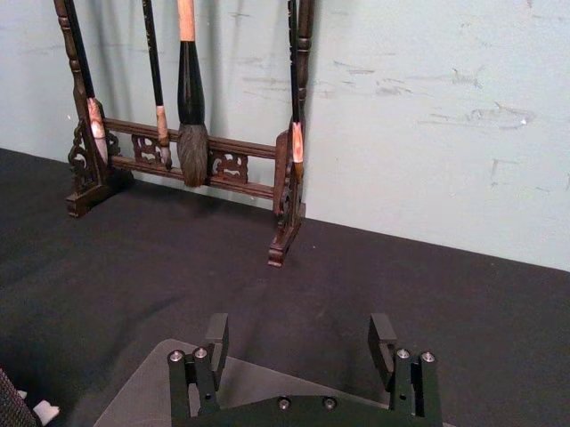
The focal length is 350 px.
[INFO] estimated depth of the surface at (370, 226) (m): 0.407
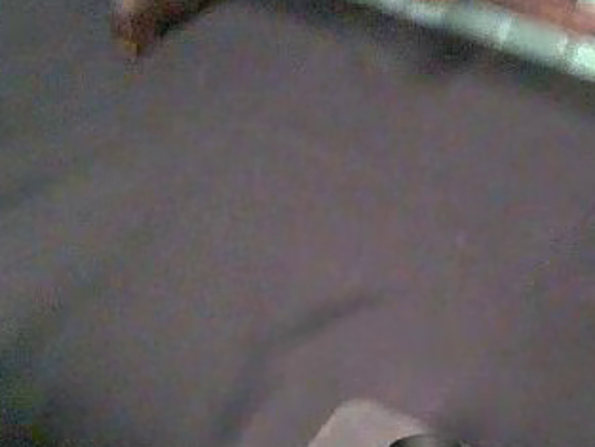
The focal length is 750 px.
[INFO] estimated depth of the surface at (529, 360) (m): 0.239
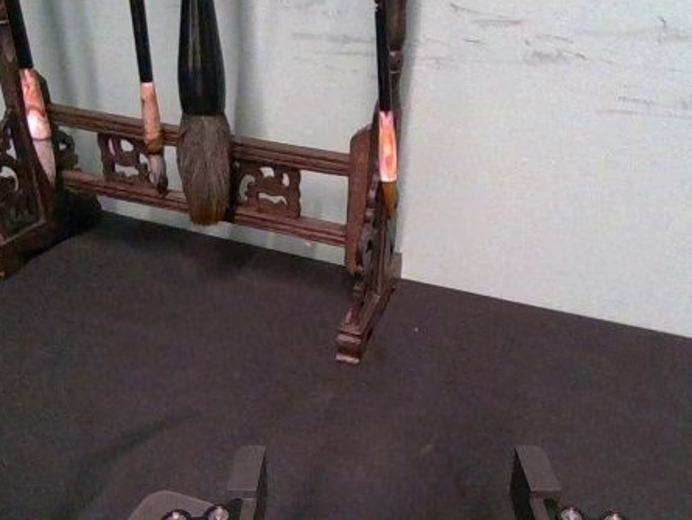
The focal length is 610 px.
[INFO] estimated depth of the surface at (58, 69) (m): 0.461
